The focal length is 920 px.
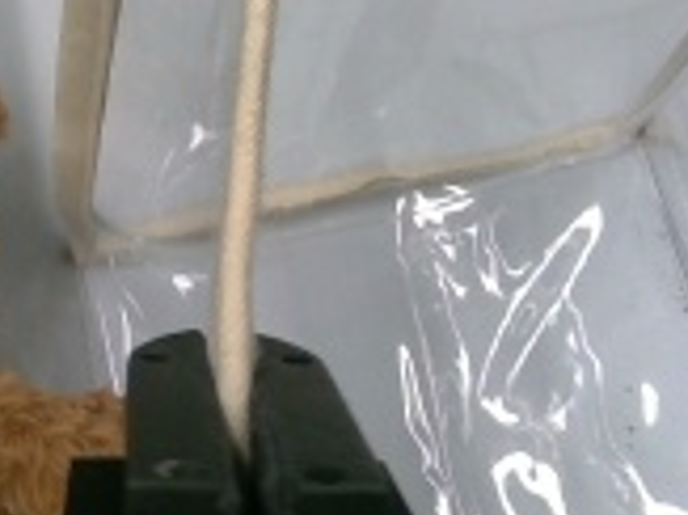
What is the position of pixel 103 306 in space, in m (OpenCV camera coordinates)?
(-0.081, 0.016, 0.302)

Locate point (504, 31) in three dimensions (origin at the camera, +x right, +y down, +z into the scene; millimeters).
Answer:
(56, -83, 373)

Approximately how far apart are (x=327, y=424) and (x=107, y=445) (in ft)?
0.434

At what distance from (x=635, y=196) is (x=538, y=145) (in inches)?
1.44

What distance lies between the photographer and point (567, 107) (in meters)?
0.363

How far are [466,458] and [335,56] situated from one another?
6.07 inches

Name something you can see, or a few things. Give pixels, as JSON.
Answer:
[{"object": "clear bag", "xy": [580, 356]}]

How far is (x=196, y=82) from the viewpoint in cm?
33.1

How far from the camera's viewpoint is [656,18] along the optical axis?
0.384m

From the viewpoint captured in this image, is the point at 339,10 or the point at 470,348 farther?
the point at 339,10

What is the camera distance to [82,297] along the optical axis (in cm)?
30.2

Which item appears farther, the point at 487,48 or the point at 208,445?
the point at 487,48

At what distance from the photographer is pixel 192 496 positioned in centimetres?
7.3

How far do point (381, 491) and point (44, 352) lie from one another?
0.785ft

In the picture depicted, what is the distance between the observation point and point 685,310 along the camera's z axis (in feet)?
1.100

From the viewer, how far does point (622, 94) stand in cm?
36.8

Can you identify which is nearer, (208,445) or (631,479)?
(208,445)

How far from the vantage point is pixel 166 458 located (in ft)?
0.259
